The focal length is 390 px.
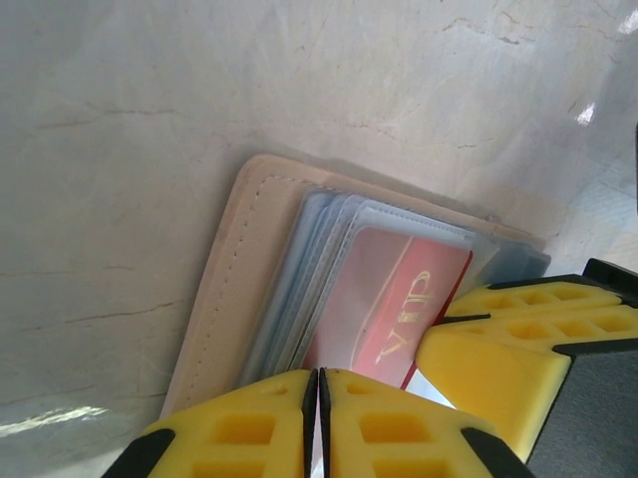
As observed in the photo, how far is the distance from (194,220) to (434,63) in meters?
0.06

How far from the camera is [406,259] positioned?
9.9 cm

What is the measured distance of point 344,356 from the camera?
0.326ft

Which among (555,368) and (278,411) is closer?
(278,411)

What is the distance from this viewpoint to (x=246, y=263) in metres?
0.08

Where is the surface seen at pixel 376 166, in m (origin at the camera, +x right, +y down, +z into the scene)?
(0.014, -0.017, 0.089)

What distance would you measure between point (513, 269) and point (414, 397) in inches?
4.89

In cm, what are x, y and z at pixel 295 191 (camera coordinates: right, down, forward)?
(-0.3, -0.9, 7.6)

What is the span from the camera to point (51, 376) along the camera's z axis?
2.54 inches

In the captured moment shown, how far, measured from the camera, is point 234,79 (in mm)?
61

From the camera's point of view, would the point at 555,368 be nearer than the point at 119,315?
No

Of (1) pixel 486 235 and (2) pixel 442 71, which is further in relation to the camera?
(1) pixel 486 235

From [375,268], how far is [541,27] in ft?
0.26

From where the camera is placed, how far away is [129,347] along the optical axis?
0.233 ft

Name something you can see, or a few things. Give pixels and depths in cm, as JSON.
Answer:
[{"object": "card holder", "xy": [224, 289], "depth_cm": 7.6}]

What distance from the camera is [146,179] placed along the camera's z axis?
59mm

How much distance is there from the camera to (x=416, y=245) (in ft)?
0.33

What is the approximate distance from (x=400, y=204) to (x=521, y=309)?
5.9 cm
